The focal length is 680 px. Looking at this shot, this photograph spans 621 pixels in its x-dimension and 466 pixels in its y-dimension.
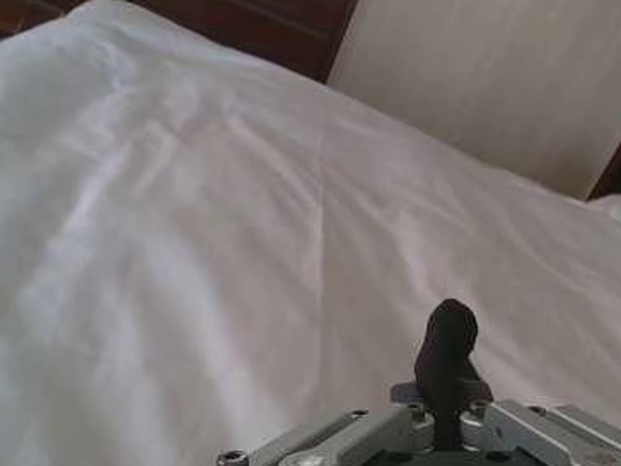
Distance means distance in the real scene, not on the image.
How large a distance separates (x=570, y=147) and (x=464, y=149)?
55.5cm

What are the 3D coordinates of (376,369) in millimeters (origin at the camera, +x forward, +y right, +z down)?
(520, 52, 106)

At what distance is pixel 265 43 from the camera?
261.5 centimetres

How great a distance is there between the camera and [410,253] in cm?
72.5

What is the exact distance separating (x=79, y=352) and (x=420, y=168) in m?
0.665

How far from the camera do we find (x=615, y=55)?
3.099 meters

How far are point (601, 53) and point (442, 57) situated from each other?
779 mm

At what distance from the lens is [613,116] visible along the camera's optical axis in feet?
10.606

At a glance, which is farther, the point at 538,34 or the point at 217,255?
the point at 538,34

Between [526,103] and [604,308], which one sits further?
[526,103]

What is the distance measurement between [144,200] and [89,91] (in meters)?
0.258

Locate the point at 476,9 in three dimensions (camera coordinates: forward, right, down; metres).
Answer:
(3.012, 0.760, -1.022)

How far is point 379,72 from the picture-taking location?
3.135 metres

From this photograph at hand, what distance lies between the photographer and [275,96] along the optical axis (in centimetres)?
103.0

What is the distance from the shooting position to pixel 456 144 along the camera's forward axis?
328.5cm

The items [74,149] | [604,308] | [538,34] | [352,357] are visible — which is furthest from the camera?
[538,34]

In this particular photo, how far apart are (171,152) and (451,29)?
259.2cm

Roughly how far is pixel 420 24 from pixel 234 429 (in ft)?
9.457

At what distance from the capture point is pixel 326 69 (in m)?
2.651

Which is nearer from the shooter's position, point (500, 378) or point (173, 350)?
point (173, 350)

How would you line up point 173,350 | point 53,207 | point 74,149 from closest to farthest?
1. point 173,350
2. point 53,207
3. point 74,149

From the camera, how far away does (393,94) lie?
3178 mm

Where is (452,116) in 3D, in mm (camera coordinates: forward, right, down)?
(3227, 695, -565)
